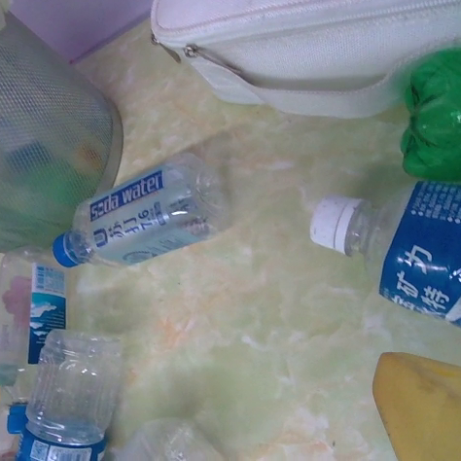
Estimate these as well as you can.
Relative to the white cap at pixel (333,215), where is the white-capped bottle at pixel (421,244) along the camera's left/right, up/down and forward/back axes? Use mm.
right 21; down 14; back 42
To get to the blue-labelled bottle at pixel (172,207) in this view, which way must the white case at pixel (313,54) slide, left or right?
left
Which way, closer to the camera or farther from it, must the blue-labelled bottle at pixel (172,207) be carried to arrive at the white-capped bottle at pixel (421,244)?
closer
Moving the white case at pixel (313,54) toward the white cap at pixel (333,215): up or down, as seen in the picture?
down
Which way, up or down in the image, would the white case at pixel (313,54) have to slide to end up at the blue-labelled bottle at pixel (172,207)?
down
